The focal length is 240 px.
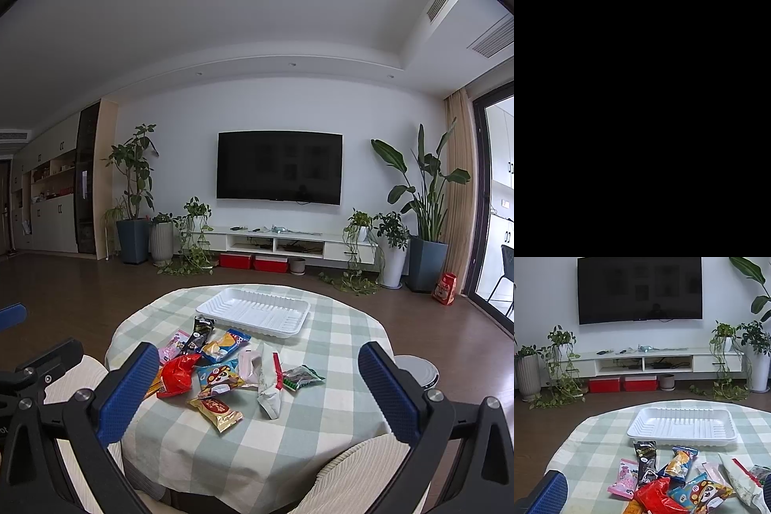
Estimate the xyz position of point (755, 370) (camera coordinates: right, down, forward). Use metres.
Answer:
(1.281, -0.195, 2.519)

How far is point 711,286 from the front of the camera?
99.98 inches

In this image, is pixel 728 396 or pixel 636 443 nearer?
pixel 636 443

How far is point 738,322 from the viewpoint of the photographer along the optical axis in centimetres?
264.1

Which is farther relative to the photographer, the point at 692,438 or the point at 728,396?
the point at 728,396

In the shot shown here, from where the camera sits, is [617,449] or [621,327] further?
[621,327]

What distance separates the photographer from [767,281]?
2500 millimetres

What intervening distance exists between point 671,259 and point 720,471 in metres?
2.54

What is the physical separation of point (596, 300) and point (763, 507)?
2.57m

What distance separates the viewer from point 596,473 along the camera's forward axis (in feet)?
1.61

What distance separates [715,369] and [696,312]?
2.231 ft

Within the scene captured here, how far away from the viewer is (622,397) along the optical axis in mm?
2478

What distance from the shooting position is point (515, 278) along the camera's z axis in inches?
96.59

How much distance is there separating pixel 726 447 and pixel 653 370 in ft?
6.68

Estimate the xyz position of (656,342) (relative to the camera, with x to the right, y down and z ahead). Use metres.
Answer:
(0.156, -0.490, 2.681)

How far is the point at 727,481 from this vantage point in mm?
414

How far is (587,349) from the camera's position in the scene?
2.67m

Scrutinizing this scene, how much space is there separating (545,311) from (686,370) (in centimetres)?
176.0

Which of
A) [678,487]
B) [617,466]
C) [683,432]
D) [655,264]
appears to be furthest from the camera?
[655,264]

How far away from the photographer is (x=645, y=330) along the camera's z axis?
2649 mm

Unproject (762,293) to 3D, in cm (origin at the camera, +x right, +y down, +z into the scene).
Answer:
(145.0, -117.8, 254.1)

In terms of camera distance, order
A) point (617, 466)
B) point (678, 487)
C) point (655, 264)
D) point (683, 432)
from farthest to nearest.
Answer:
point (655, 264)
point (683, 432)
point (617, 466)
point (678, 487)

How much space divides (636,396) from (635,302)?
3.367 feet
